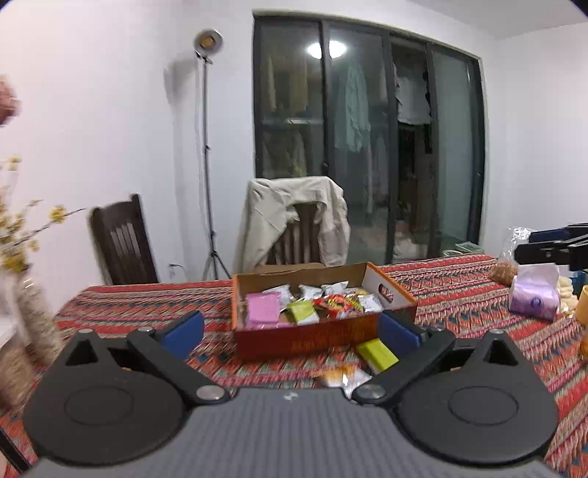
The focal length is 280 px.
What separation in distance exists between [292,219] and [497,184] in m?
2.364

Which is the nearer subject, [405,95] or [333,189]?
[333,189]

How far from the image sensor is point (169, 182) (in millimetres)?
1689

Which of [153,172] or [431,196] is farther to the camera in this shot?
[431,196]

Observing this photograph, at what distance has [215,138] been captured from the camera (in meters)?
1.789

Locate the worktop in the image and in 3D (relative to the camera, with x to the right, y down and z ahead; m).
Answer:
(459, 293), at (0.426, 0.123, 0.599)

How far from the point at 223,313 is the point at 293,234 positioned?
2.904 feet

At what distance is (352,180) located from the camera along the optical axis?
2411mm

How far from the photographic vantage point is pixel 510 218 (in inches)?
88.51

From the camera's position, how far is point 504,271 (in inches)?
24.12

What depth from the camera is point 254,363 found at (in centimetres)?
42.0

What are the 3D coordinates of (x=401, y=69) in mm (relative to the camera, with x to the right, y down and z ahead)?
(1178, -1900, 2349)

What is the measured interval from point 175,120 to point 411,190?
2.568 meters

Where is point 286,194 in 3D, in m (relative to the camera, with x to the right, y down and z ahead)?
(-0.029, -0.252, 1.353)

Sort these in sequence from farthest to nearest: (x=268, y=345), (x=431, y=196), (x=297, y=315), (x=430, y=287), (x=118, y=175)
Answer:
(x=431, y=196), (x=118, y=175), (x=430, y=287), (x=297, y=315), (x=268, y=345)

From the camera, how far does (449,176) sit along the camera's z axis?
227.5cm

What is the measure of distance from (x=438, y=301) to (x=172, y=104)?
1.963m

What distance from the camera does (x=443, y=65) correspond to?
6.404 feet
